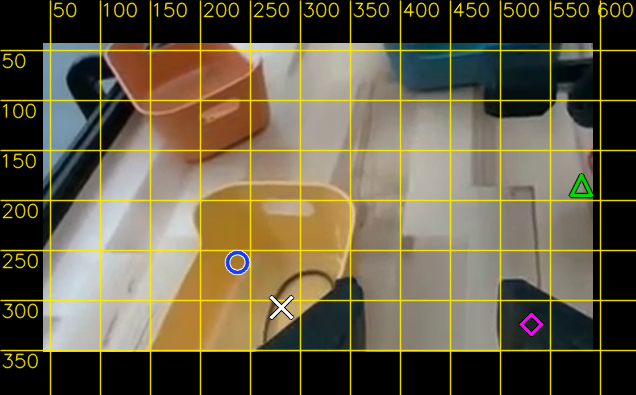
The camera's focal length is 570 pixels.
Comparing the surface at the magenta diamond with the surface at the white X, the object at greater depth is the surface at the white X.
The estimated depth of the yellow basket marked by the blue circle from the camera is 37.4cm.
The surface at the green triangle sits 36.4cm from the camera.
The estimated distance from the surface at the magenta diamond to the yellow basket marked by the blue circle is 30.3cm.
